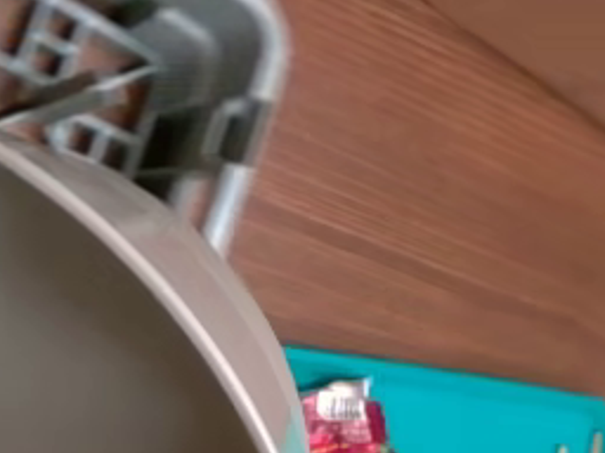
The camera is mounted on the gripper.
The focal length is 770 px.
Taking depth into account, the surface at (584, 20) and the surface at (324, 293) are 22.6 centimeters apart.
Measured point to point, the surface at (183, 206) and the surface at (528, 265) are 33.5 centimeters apart.
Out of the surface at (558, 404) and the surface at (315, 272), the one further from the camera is the surface at (558, 404).
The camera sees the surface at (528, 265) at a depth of 56.8 centimeters.
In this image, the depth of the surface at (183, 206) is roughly 31.5 centimeters.
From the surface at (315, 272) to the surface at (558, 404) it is 25.3 centimeters.
